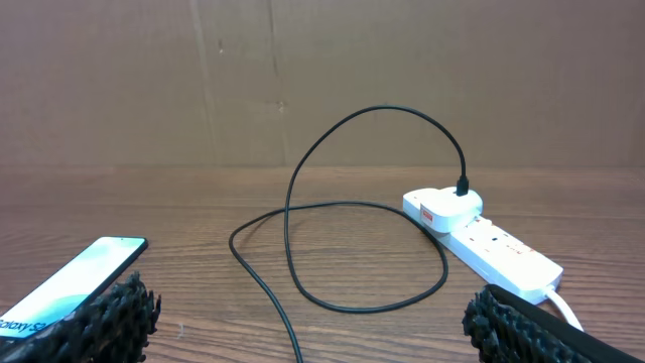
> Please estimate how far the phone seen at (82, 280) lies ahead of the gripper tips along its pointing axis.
About 0.215m along the axis.
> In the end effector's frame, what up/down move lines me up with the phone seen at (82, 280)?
The gripper should go 0.187m down.
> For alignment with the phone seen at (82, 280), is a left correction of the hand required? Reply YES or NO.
YES
